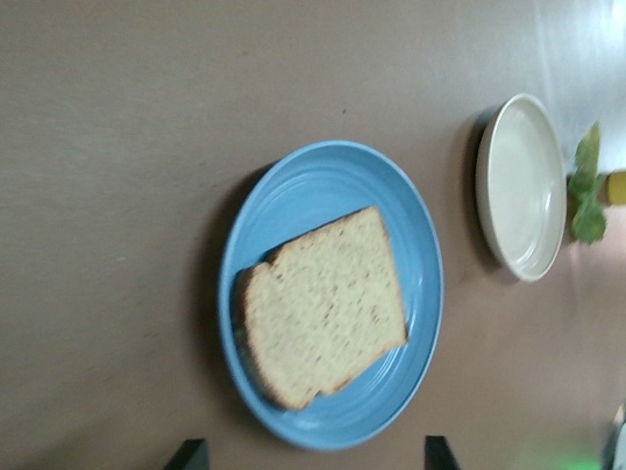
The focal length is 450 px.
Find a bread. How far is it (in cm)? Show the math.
Pixel: (318, 308)
Edge pixels: (290, 240), (354, 378)
Size in pixels = sqrt((354 - 290)**2 + (378 - 240)**2) = 152 px
Real size ~ 10.4 cm
Distance from the camera = focal length * real size / size in pixels = 450 * 10.4 / 152 = 30.8 cm
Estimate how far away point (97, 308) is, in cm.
21.2
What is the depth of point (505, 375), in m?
0.516
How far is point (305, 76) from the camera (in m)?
0.299
